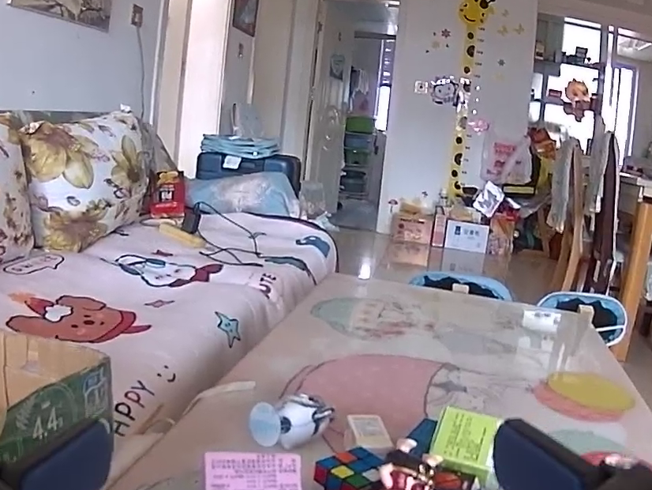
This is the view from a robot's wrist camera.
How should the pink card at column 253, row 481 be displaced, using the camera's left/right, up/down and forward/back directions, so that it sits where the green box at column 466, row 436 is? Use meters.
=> right by 0.165 / up by 0.016 / forward by 0.054
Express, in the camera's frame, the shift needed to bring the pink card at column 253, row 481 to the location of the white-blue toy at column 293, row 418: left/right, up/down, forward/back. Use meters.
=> right by 0.025 / up by 0.012 / forward by 0.152
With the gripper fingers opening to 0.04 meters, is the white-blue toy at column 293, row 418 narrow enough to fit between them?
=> No
